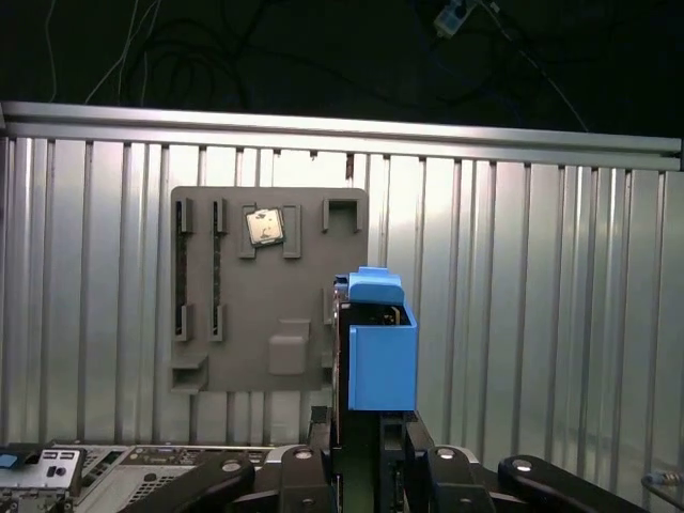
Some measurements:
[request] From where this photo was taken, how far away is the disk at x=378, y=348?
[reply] 124 mm
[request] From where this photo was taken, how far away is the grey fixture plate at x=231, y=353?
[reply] 446 mm
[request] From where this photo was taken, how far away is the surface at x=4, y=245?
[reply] 438 mm
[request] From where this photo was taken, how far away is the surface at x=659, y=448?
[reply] 478 mm
